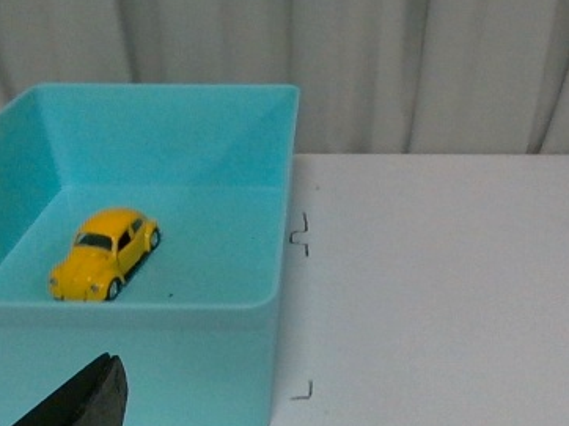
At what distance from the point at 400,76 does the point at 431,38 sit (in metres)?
0.044

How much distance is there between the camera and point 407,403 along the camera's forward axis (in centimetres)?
37.6

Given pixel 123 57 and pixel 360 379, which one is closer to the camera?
pixel 360 379

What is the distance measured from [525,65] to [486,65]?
37 millimetres

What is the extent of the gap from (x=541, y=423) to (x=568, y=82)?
35.6 cm

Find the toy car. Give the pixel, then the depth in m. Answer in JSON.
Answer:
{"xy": [104, 253], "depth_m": 0.440}

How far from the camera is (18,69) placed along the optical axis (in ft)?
1.936

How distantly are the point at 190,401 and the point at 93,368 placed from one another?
247 mm

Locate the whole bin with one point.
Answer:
(62, 351)

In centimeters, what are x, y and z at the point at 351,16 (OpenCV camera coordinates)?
(6.0, -17.6, 56.5)

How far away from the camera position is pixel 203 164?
597mm

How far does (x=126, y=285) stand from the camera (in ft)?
1.547

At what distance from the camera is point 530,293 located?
482 mm

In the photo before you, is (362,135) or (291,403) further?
(362,135)

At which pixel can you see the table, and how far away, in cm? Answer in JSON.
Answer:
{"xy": [532, 315], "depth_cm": 45.7}

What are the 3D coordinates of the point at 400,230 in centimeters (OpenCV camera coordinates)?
(10.6, 1.6, 57.0)

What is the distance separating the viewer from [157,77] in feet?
1.959

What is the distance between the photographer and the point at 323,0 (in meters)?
0.555

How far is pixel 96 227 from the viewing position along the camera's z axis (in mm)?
462

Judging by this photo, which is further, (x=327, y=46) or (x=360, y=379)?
(x=327, y=46)
